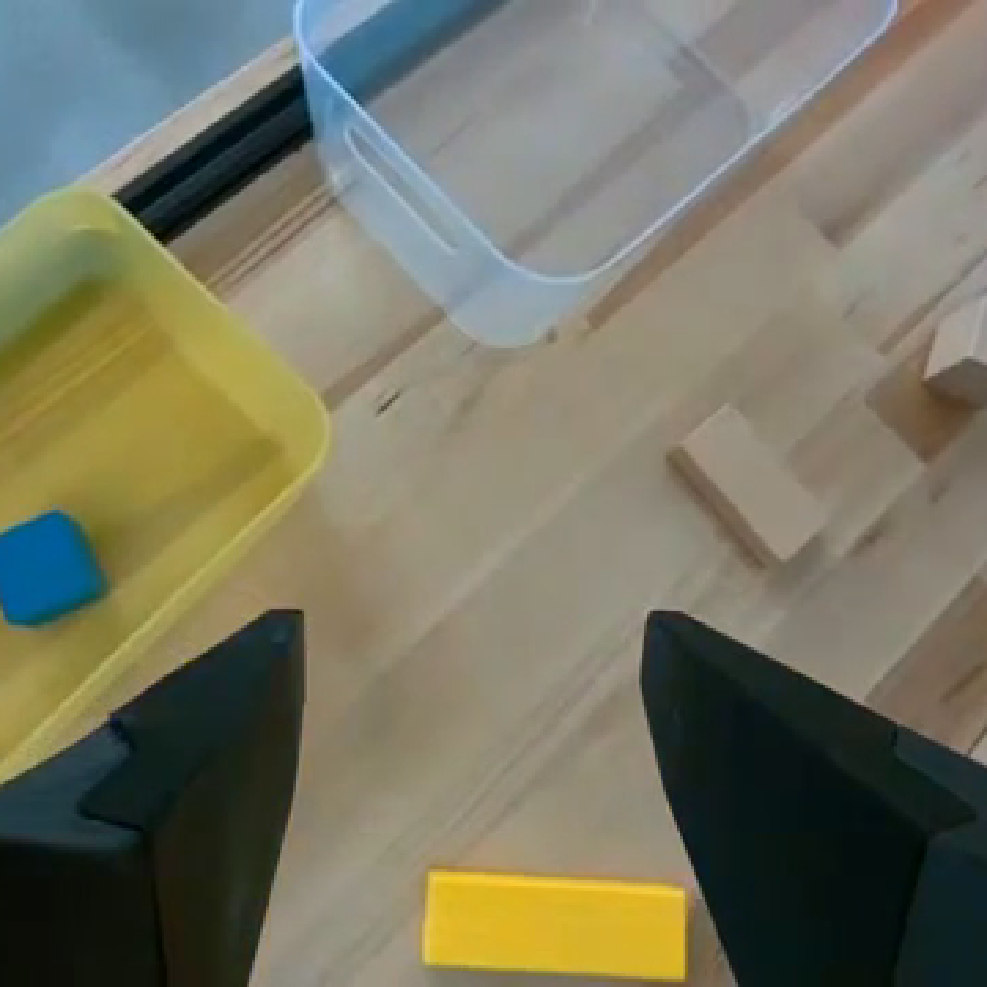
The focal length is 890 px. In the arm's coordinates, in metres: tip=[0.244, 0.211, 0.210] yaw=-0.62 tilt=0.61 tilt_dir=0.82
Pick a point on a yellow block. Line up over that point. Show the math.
Yellow block: pixel (508, 922)
Spot straight below the gripper: (384, 705)
Error right in the picture ~ 0.044 m
Error up in the picture ~ -0.073 m
Picture right, in the arm's axes = (cos(yaw), sin(yaw)) = (cos(-0.62), sin(-0.62)) = (0.814, -0.581)
Picture up, in the arm's axes = (-sin(yaw), cos(yaw)) = (0.581, 0.814)
Move = error right * picture right + error up * picture up = 0.044 * (0.814, -0.581) + (-0.073) * (0.581, 0.814) = (-0.007, -0.085) m
Target = tip + move = (0.244, 0.211) + (-0.007, -0.085) = (0.237, 0.126) m
Distance to move = sqrt((-0.007)**2 + (-0.085)**2) = 0.085 m
Lined up to begin with (within 0.02 m)? 0.085 >= 0.02, so no
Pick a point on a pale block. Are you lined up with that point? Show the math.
Pale block: pixel (727, 464)
Spot straight below the gripper: (384, 705)
Error right in the picture ~ 0.133 m
Error up in the picture ~ 0.091 m
Picture right, in the arm's axes = (cos(yaw), sin(yaw)) = (cos(-0.62), sin(-0.62)) = (0.814, -0.581)
Picture up, in the arm's axes = (-sin(yaw), cos(yaw)) = (0.581, 0.814)
Move = error right * picture right + error up * picture up = 0.133 * (0.814, -0.581) + 0.091 * (0.581, 0.814) = (0.161, -0.003) m
Target = tip + move = (0.244, 0.211) + (0.161, -0.003) = (0.405, 0.208) m
Distance to move = sqrt(0.161**2 + (-0.003)**2) = 0.161 m
Lined up (within 0.02 m)? 0.161 >= 0.02, so no
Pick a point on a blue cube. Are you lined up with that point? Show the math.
Blue cube: pixel (39, 566)
Spot straight below the gripper: (384, 705)
Error right in the picture ~ -0.116 m
Error up in the picture ~ 0.044 m
Picture right, in the arm's axes = (cos(yaw), sin(yaw)) = (cos(-0.62), sin(-0.62)) = (0.814, -0.581)
Picture up, in the arm's axes = (-sin(yaw), cos(yaw)) = (0.581, 0.814)
Move = error right * picture right + error up * picture up = -0.116 * (0.814, -0.581) + 0.044 * (0.581, 0.814) = (-0.069, 0.103) m
Target = tip + move = (0.244, 0.211) + (-0.069, 0.103) = (0.175, 0.314) m
Distance to move = sqrt((-0.069)**2 + 0.103**2) = 0.124 m
Lined up (within 0.02 m)? 0.124 >= 0.02, so no
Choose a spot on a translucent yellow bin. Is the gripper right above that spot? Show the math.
Translucent yellow bin: pixel (58, 385)
Spot straight below the gripper: (384, 705)
Error right in the picture ~ -0.124 m
Error up in the picture ~ 0.118 m
Picture right, in the arm's axes = (cos(yaw), sin(yaw)) = (cos(-0.62), sin(-0.62)) = (0.814, -0.581)
Picture up, in the arm's axes = (-sin(yaw), cos(yaw)) = (0.581, 0.814)
Move = error right * picture right + error up * picture up = -0.124 * (0.814, -0.581) + 0.118 * (0.581, 0.814) = (-0.032, 0.168) m
Target = tip + move = (0.244, 0.211) + (-0.032, 0.168) = (0.212, 0.379) m
Distance to move = sqrt((-0.032)**2 + 0.168**2) = 0.171 m
Lined up (within 0.02 m)? 0.171 >= 0.02, so no
